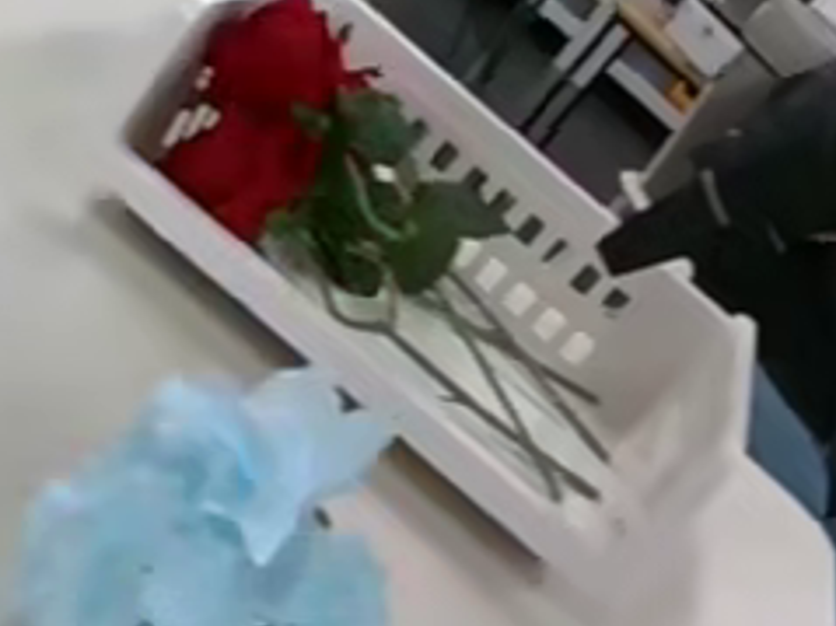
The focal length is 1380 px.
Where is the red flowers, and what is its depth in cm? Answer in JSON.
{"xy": [267, 120], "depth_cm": 71.9}
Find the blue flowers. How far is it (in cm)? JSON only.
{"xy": [201, 575], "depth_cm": 39.2}
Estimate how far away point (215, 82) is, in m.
0.72
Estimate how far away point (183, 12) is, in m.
0.69
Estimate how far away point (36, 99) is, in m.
0.76
